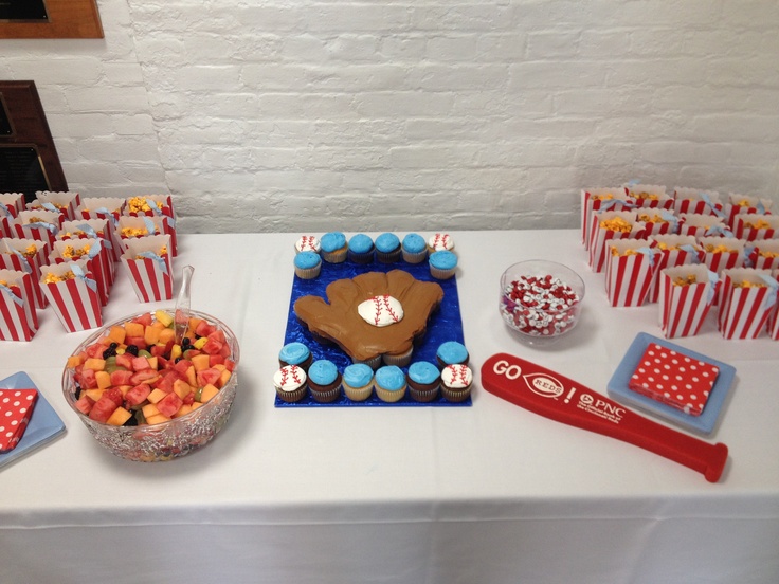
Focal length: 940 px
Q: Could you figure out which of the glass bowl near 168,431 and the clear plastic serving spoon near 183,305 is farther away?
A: clear plastic serving spoon
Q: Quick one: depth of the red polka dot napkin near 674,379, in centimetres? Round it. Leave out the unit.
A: 154
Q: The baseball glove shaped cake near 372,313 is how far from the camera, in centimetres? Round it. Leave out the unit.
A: 164
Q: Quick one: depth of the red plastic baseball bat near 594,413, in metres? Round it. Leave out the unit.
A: 1.49
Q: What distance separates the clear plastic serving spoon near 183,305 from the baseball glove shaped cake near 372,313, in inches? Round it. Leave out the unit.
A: 13
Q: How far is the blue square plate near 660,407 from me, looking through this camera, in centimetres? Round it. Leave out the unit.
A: 151
